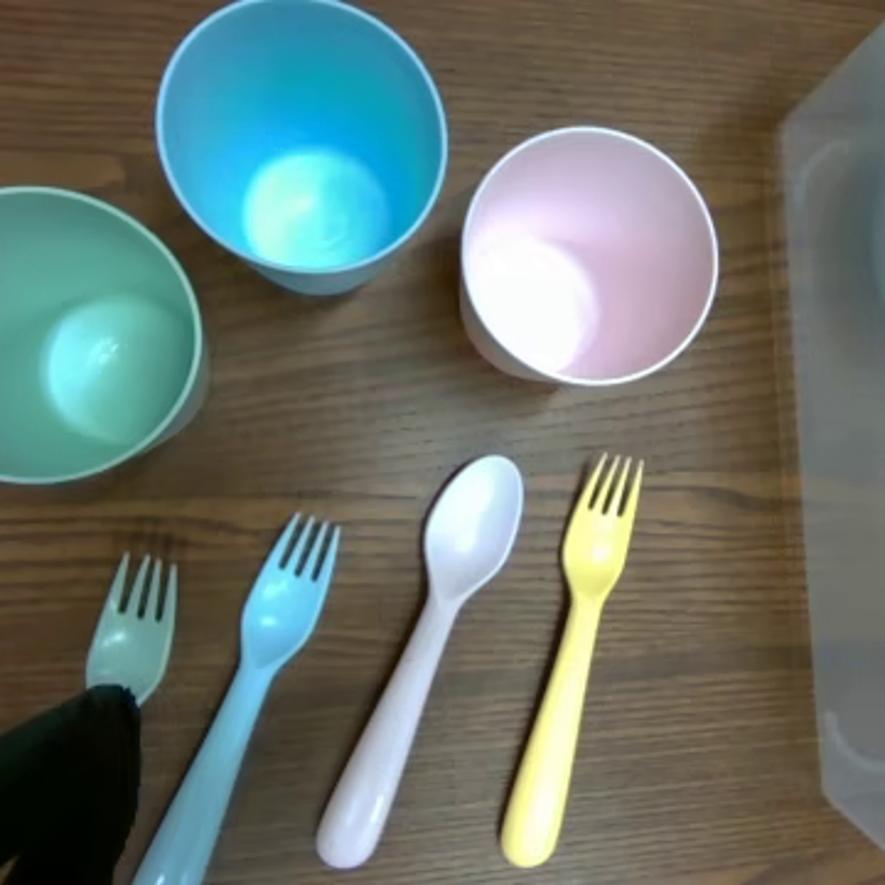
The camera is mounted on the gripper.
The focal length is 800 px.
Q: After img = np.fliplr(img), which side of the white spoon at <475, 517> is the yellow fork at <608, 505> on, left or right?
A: left
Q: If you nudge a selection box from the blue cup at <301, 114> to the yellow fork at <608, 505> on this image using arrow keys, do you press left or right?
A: right
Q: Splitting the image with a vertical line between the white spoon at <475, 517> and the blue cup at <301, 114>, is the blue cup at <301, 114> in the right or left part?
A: left
